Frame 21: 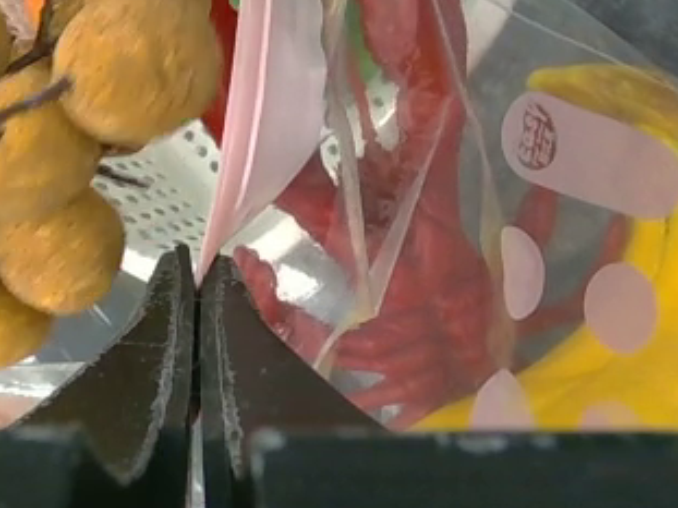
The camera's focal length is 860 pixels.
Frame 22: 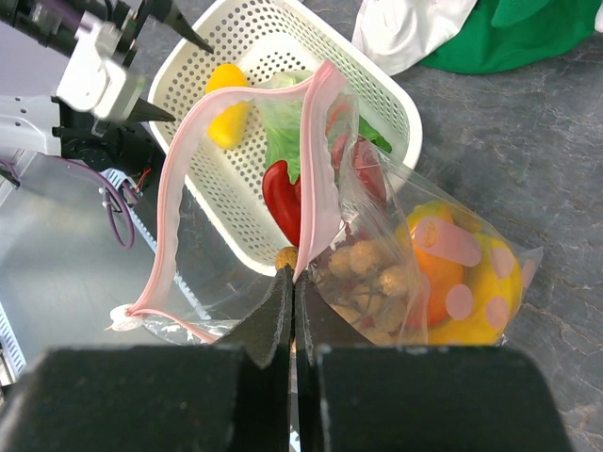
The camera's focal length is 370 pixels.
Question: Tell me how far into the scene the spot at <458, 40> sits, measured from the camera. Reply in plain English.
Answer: In this image, the depth of the spot at <458, 40> is roughly 403 mm.

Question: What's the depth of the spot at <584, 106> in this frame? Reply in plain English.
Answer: In this image, the depth of the spot at <584, 106> is roughly 363 mm.

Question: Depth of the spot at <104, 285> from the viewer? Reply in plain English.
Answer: The depth of the spot at <104, 285> is 600 mm.

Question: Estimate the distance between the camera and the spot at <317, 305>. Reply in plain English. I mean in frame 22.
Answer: The spot at <317, 305> lies at roughly 104 mm from the camera.

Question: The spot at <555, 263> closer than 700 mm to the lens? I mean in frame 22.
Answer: yes

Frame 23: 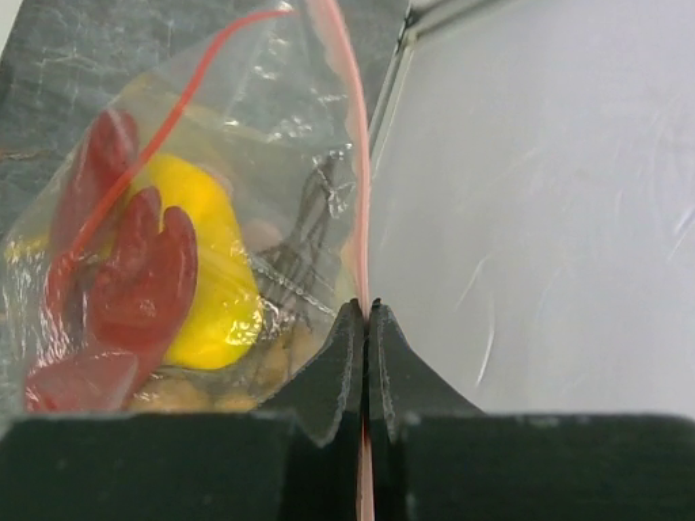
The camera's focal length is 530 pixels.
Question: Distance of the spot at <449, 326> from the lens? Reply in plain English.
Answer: The spot at <449, 326> sits 412 mm from the camera.

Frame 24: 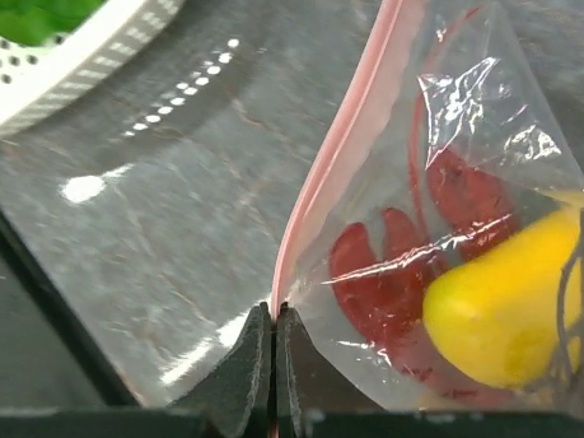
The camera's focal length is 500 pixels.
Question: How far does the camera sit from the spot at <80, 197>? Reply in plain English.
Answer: The depth of the spot at <80, 197> is 314 mm.

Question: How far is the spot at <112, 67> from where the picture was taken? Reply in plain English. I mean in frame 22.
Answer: The depth of the spot at <112, 67> is 266 mm.

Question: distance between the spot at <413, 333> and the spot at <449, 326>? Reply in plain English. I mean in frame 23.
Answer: A straight line from the spot at <413, 333> to the spot at <449, 326> would be 38 mm long.

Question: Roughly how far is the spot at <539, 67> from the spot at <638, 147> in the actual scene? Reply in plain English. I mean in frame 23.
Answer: A string stretched from the spot at <539, 67> to the spot at <638, 147> would measure 134 mm.

